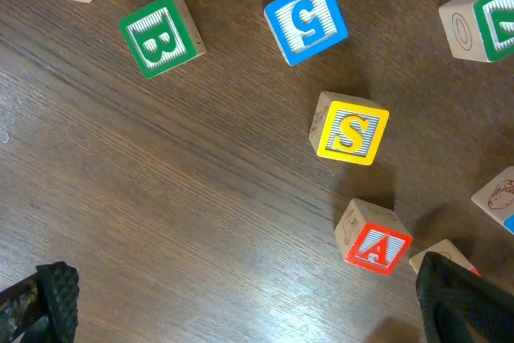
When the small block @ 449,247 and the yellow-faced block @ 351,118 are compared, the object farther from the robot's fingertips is the small block.
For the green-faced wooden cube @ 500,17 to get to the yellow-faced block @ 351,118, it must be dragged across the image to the left.
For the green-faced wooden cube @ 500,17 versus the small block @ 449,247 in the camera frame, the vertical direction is up.
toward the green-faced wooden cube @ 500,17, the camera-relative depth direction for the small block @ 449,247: closer
